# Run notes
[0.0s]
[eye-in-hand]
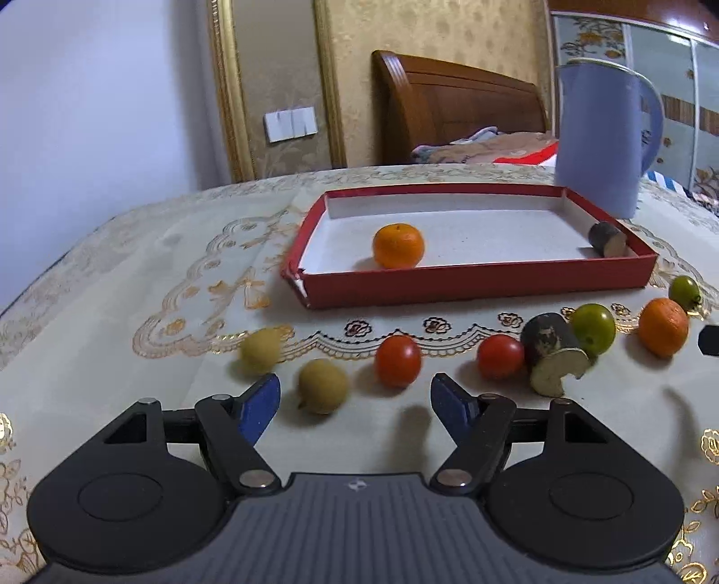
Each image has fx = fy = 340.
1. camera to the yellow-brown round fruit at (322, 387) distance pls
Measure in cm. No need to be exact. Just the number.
16
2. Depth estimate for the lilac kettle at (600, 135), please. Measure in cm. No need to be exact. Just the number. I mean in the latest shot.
34
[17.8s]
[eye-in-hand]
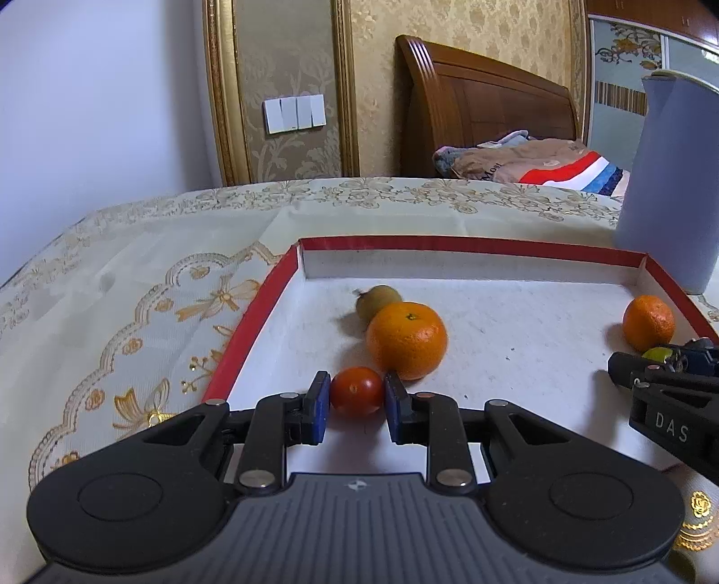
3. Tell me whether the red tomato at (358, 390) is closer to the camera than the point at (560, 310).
Yes
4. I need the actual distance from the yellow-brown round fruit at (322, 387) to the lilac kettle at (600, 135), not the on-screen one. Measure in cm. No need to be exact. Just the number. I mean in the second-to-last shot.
49
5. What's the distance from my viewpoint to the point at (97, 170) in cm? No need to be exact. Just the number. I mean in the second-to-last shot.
64
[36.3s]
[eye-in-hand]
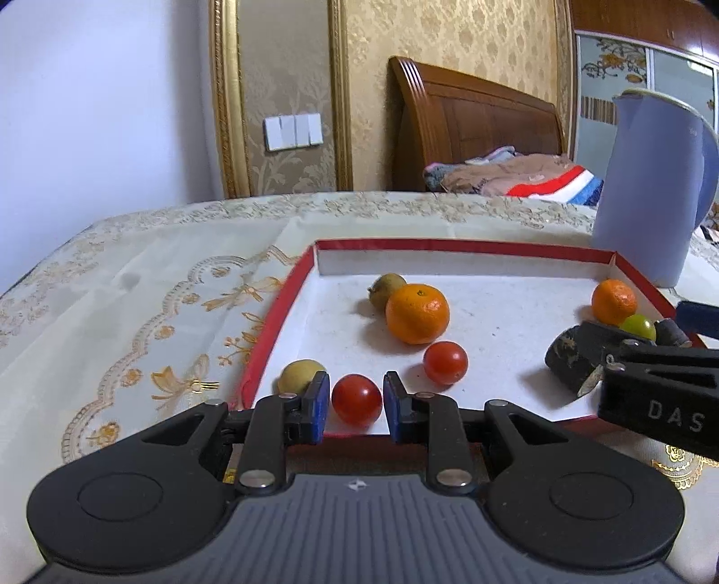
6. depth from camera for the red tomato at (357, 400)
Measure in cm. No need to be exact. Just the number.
15
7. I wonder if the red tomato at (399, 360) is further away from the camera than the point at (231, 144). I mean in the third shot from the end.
No
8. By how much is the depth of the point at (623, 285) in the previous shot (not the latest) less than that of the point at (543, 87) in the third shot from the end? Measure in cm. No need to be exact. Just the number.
199
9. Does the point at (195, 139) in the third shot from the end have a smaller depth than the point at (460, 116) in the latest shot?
Yes
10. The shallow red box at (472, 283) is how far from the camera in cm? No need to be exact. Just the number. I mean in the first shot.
23
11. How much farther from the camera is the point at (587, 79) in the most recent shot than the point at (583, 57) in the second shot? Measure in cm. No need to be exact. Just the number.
52
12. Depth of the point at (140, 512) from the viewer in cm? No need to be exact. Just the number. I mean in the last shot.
4
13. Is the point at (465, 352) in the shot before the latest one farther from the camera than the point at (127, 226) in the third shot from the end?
No
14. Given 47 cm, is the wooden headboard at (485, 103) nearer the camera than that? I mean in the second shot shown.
No
